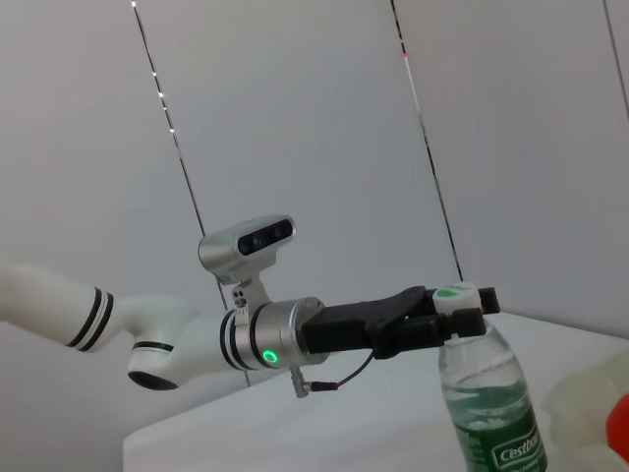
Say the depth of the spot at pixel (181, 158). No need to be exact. 90 cm.
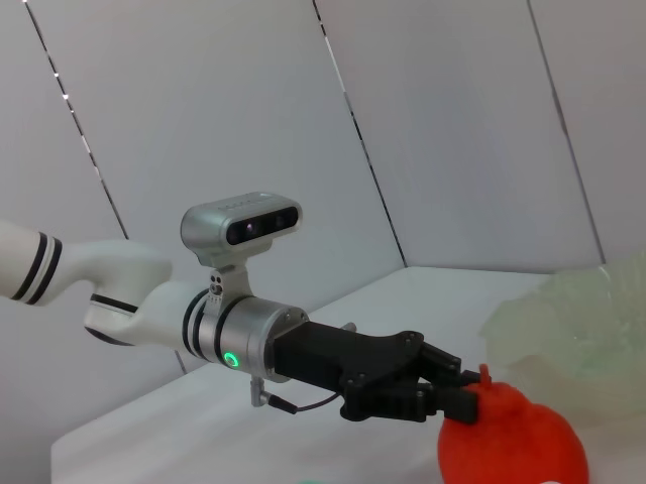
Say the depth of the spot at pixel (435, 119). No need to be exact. 84 cm.
